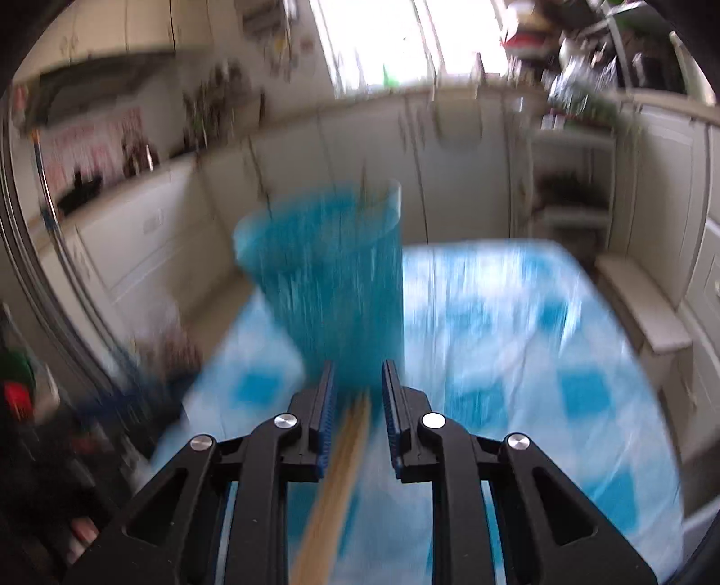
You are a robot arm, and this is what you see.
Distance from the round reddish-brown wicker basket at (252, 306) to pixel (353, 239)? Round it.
I can't see the round reddish-brown wicker basket here.
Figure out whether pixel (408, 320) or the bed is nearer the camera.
I can't tell, because I don't see any bed.
